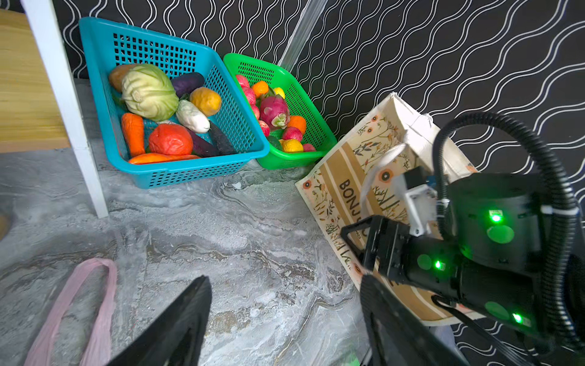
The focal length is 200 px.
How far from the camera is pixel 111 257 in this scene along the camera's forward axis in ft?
0.951

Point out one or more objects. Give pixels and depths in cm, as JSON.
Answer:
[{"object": "cabbage", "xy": [148, 91], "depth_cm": 36.6}]

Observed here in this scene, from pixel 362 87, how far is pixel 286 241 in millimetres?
439

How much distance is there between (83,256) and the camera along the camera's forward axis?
0.277 metres

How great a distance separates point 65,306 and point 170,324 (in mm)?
304

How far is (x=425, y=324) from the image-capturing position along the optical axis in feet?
1.237

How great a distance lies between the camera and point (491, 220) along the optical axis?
0.164m

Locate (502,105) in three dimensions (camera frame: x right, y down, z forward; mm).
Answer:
(405, -116, 384)

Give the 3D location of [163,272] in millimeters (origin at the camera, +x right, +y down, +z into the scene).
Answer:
(-188, 144, 309)

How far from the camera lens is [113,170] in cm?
35.5

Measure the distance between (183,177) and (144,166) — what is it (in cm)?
9.8

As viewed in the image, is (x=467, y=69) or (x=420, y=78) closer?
(x=467, y=69)

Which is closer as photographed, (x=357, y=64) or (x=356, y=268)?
(x=356, y=268)

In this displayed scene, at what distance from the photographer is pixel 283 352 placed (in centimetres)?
32.7

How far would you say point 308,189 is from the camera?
1.822 ft

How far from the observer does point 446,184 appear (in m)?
0.204

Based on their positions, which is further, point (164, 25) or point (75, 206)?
point (164, 25)

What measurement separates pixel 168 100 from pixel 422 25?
563 millimetres
